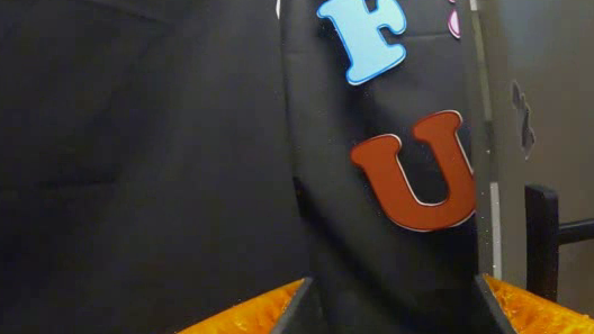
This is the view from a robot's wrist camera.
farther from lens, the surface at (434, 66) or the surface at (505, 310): the surface at (434, 66)
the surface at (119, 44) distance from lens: 579mm
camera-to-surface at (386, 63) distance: 853mm
